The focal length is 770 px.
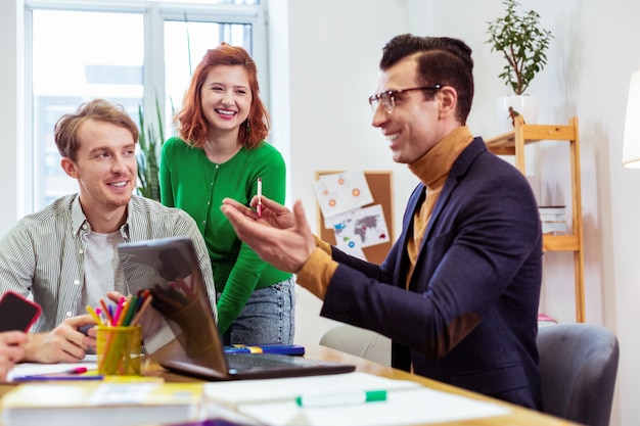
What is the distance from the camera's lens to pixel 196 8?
456cm

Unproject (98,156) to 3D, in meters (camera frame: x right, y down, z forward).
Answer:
(-0.59, -0.15, 2.07)

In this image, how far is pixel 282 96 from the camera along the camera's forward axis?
4312 millimetres

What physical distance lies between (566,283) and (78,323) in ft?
7.35

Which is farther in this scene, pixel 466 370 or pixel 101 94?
pixel 101 94

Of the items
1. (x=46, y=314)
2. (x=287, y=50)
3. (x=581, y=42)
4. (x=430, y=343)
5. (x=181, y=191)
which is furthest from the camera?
(x=287, y=50)

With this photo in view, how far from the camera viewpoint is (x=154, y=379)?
1.25 m

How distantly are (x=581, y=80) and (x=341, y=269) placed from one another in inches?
85.1

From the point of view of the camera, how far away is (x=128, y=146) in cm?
209

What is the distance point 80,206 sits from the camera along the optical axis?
2.04m

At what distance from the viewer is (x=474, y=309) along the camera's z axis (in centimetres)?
131

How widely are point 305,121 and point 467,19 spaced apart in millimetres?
986

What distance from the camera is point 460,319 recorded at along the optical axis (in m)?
1.30

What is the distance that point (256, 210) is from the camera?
5.98ft

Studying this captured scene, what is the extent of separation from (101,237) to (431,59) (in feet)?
3.22

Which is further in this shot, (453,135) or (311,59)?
(311,59)

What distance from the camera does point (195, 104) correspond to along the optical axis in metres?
2.44

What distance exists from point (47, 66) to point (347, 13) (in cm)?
174

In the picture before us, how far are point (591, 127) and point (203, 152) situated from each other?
5.11ft

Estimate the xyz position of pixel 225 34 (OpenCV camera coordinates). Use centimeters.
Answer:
(-57, -107, 463)

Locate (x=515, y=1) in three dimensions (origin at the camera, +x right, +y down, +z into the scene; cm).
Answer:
(92, -99, 362)

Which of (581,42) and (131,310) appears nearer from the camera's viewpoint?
(131,310)

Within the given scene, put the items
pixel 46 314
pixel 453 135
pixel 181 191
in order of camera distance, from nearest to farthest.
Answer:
1. pixel 453 135
2. pixel 46 314
3. pixel 181 191
